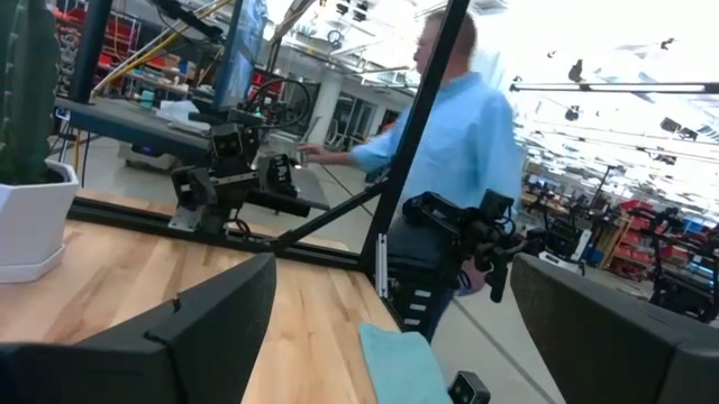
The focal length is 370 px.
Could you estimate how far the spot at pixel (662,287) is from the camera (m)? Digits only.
3.663
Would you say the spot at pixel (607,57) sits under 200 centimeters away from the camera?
No
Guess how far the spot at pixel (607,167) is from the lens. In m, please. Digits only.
4.611
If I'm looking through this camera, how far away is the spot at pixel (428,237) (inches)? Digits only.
38.6
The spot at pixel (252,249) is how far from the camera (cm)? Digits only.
79.5
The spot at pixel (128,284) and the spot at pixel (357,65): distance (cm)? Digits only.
496.9
